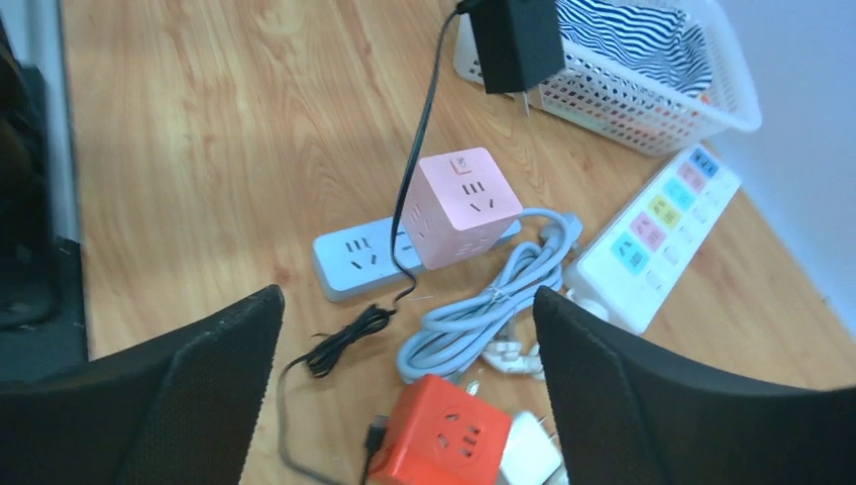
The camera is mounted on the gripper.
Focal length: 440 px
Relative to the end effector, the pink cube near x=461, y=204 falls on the right.
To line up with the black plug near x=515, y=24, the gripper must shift right.
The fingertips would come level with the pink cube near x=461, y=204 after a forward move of 12.1 cm.
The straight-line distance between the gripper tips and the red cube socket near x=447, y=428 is 12.6 cm.
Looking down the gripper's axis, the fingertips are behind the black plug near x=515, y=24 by 10.9 cm.
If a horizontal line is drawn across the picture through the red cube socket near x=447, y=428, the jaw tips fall above it.
